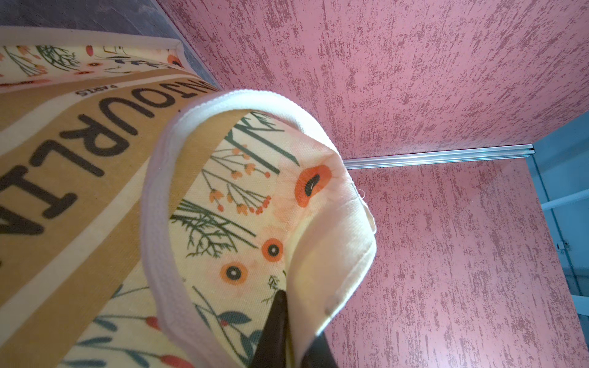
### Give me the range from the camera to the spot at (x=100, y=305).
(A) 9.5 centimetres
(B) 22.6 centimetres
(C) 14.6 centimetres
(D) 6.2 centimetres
A

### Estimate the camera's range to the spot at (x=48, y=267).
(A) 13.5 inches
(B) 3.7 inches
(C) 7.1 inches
B

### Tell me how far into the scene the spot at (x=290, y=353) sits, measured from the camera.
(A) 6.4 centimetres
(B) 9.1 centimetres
A

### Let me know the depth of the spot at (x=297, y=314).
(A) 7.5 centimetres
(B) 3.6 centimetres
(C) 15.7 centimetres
A

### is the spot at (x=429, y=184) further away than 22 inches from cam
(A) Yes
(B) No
A

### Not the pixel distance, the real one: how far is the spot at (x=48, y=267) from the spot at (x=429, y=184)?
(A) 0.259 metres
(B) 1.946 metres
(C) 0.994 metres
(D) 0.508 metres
C

